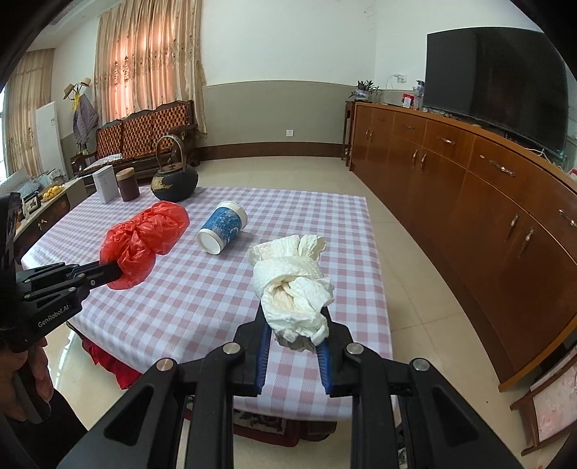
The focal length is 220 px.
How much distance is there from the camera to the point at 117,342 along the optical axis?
22.3 cm

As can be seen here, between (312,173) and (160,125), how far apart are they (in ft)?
6.15

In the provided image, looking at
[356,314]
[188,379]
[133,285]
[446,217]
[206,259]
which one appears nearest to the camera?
[188,379]

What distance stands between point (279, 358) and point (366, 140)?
6.378ft

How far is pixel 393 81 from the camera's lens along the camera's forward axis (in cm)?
162.4

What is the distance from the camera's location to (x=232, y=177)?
1955 millimetres

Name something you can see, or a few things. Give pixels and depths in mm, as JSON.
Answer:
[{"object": "paper wad", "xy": [292, 285], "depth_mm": 108}]

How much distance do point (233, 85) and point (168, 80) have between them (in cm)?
82.7

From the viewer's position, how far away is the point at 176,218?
7.30 inches

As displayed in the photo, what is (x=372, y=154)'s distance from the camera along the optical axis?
5.397 feet

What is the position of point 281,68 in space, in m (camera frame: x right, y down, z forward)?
(-0.105, -2.026, 1.881)

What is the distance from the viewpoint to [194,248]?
15.39 inches

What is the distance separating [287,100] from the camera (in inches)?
83.64

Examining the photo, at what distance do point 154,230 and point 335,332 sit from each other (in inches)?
6.66

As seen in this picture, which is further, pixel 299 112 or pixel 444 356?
pixel 299 112

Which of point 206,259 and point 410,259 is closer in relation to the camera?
point 206,259

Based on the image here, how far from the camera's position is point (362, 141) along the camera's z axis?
5.838ft

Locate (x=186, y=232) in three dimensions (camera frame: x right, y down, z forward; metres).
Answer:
(-0.221, -0.035, 0.434)
